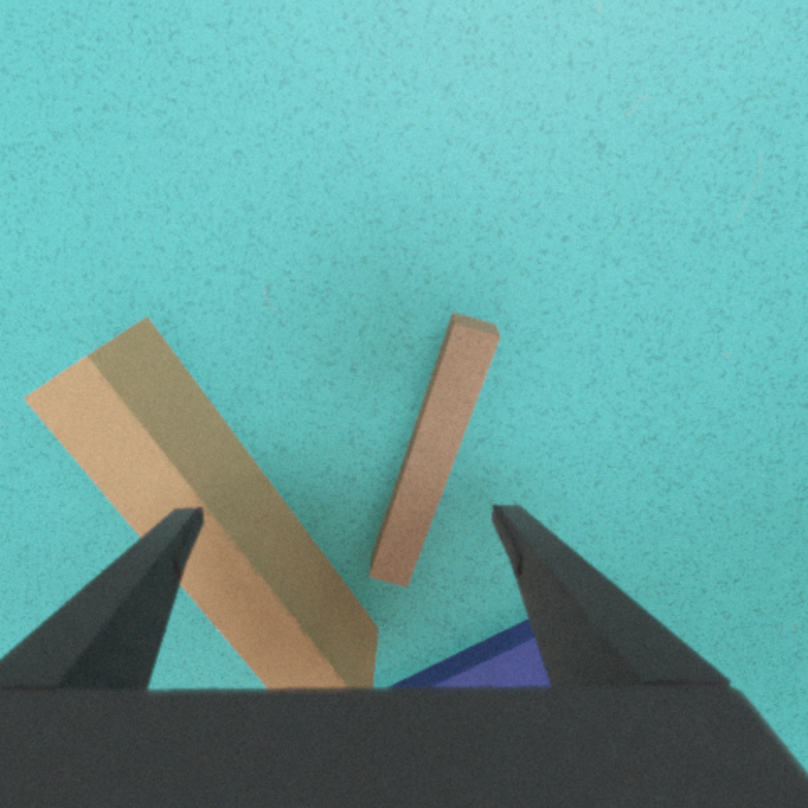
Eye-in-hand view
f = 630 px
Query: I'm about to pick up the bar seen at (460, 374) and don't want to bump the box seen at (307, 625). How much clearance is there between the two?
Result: around 0.7 inches
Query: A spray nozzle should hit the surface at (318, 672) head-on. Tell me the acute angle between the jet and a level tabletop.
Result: around 89°
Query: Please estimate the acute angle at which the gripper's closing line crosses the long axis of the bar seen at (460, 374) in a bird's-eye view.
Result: around 75°
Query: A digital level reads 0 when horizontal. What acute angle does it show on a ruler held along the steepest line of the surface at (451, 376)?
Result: around 0°
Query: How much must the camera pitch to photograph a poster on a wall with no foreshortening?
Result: around 67°
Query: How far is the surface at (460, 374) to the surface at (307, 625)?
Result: around 3.9 inches
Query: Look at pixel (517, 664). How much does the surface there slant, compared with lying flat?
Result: around 0°
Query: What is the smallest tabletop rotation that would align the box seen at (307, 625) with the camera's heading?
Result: around 34°
